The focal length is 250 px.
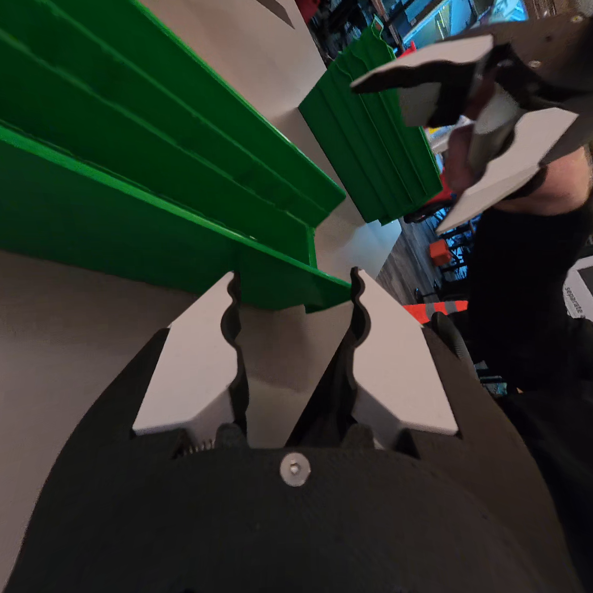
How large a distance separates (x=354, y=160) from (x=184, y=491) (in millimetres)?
545

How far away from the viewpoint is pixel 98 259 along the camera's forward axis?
139 mm

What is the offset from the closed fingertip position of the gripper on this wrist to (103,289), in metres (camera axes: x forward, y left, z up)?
(0.008, 0.124, -0.011)

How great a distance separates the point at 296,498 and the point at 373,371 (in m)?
0.039

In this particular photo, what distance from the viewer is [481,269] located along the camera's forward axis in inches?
12.59

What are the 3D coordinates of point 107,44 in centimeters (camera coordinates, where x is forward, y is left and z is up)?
(12.6, 9.6, 12.7)

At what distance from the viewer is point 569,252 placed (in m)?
0.250

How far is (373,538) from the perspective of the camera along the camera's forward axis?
41mm

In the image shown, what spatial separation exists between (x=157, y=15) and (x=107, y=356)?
0.358 metres

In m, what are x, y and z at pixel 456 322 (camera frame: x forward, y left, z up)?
(1.232, -0.790, -0.128)

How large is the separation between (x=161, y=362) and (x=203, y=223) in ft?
0.219

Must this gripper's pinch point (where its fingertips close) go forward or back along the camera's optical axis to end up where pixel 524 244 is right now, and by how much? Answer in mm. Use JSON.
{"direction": "forward", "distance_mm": 111}

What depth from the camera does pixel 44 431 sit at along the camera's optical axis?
12.4 cm

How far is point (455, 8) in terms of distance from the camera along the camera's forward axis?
496.0 cm

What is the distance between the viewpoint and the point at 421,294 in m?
3.296

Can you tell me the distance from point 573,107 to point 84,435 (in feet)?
0.917

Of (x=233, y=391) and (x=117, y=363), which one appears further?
(x=117, y=363)

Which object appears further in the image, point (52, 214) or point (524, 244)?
point (524, 244)

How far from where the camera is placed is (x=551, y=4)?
175.91 inches

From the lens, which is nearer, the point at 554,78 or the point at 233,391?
the point at 233,391

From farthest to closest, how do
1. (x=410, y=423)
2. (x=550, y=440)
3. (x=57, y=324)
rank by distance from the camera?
(x=550, y=440) → (x=57, y=324) → (x=410, y=423)

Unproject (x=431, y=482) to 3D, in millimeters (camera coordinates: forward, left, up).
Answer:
(47, -26, -35)

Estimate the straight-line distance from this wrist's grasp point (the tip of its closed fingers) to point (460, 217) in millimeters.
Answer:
109

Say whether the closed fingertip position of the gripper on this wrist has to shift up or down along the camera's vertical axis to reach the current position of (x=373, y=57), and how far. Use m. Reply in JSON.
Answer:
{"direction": "up", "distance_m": 0.350}

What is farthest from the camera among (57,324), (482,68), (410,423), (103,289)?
(482,68)

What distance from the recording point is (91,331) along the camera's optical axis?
5.86 inches

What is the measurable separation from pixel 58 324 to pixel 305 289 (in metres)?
0.154
